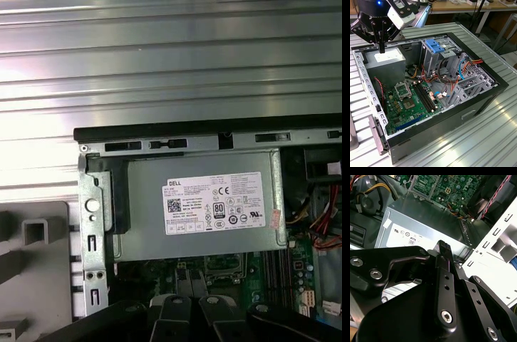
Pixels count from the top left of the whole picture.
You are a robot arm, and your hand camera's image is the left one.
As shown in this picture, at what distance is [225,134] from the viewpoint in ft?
0.69

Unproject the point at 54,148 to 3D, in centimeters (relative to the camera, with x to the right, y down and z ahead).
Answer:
(-15.6, -3.0, 37.7)

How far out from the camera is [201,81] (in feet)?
1.27

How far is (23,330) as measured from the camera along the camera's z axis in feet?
1.15

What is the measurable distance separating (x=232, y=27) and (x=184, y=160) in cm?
26.9

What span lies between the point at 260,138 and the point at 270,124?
0.01m

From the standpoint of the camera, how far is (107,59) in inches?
15.18

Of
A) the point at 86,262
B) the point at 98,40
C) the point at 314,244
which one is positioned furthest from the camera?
the point at 98,40

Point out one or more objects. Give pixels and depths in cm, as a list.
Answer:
- grey fixture (20,263): 36.2 cm
- labelled power supply (202,206): 21.7 cm

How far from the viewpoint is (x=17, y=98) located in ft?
1.25

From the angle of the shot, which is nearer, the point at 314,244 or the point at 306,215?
the point at 314,244

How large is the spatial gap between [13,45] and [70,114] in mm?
126

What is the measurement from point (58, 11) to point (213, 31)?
0.22 metres

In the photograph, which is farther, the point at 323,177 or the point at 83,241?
the point at 323,177

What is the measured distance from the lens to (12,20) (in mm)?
387

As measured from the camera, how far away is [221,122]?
211 mm

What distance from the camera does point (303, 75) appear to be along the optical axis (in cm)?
38.9

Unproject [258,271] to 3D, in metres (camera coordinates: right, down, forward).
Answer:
(0.112, 0.128, 0.354)
